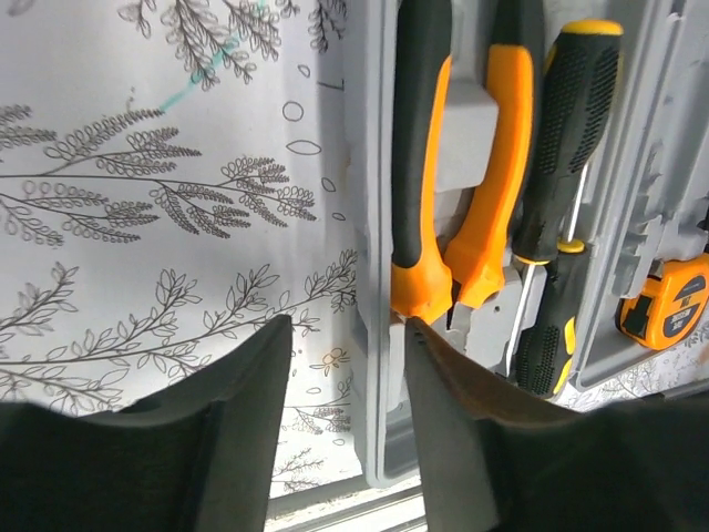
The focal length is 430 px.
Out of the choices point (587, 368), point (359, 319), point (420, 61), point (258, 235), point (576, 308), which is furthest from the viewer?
point (587, 368)

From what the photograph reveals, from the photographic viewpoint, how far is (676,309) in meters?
0.25

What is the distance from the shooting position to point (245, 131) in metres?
0.12

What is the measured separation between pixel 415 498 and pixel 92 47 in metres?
0.26

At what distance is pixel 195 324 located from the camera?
14.1cm

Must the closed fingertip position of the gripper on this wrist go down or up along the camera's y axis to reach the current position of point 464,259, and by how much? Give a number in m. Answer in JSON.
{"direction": "up", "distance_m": 0.023}

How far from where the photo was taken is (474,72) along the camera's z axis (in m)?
0.14

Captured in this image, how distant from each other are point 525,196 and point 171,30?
0.420 ft

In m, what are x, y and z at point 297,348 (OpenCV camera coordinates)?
(-0.023, 0.029, 0.164)

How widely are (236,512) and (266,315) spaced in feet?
0.25

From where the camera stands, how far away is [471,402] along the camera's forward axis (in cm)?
7.7

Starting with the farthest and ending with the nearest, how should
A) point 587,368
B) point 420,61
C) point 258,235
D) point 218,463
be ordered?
point 587,368 → point 258,235 → point 420,61 → point 218,463

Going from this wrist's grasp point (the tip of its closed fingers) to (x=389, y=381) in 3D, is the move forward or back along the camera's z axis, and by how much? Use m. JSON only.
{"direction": "forward", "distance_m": 0.021}

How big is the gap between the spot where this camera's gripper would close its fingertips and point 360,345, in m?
0.01

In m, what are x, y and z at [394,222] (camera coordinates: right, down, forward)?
(0.012, -0.015, 0.134)

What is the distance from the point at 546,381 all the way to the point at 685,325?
0.13m

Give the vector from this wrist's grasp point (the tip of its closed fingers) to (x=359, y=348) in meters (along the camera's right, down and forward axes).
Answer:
(0.005, 0.010, 0.012)

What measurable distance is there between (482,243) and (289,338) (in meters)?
0.08

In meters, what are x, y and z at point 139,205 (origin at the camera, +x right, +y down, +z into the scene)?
(-0.060, -0.018, 0.118)

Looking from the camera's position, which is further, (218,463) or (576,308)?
(576,308)

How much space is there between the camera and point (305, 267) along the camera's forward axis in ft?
0.50

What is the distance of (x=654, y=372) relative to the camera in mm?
345

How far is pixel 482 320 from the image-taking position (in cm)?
17.9

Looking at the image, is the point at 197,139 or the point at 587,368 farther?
the point at 587,368

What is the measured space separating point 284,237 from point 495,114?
79 mm

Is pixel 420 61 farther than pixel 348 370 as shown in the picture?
No

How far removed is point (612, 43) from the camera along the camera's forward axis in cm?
13.1
